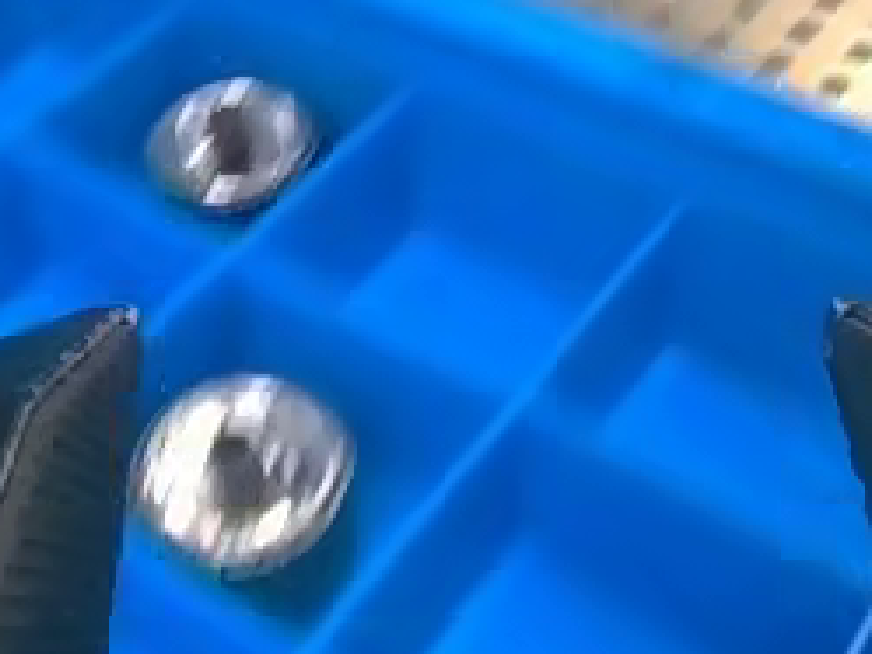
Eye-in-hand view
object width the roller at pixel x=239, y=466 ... 3 cm.
